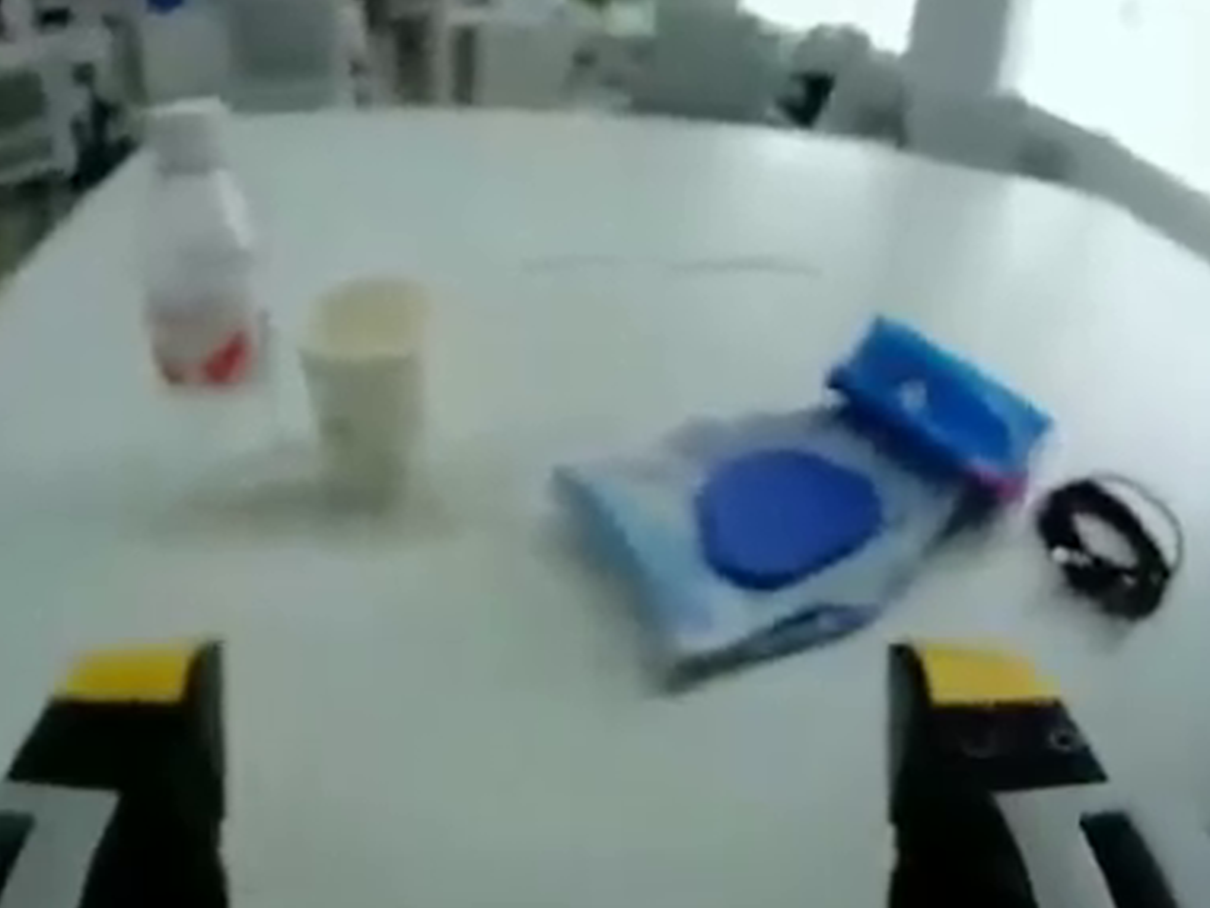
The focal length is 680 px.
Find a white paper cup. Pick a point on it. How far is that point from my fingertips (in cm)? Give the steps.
Where the fingertips would meet: pixel (531, 634), depth ~ 12.4 cm
White paper cup: pixel (367, 332), depth ~ 28.3 cm
Forward = object depth - fingertip depth = 28.3 - 12.4 = 15.9 cm
Right of the fingertips ~ -7.3 cm
Down from the fingertips ~ -6.8 cm
Distance = sqrt(forward**2 + right**2 + down**2) = sqrt(15.9**2 + (-7.3)**2 + (-6.8)**2) = 18.8 cm
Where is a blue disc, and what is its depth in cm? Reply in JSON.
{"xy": [784, 514], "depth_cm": 30.2}
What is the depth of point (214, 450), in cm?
31.6
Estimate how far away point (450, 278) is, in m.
0.502
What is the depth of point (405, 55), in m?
2.450
